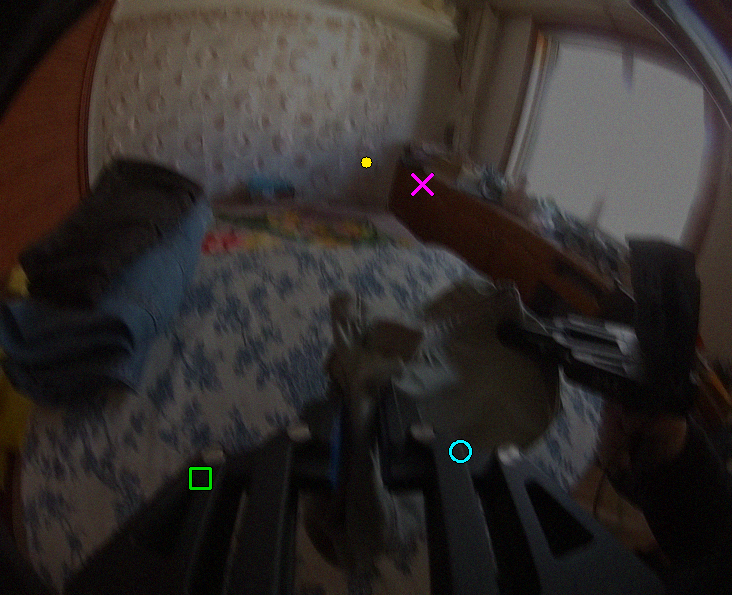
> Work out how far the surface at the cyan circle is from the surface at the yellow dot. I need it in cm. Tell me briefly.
Straight line: 225.1 cm.
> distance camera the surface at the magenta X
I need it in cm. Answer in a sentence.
It's roughly 192.1 cm from the lens.
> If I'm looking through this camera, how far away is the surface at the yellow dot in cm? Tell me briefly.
Maybe 200.3 cm.
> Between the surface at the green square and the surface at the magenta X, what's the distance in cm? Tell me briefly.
About 214.1 cm, straight-line.
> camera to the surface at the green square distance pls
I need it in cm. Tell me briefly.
5.3 cm, roughly.
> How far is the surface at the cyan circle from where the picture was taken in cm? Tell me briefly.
Approximately 6.6 cm.
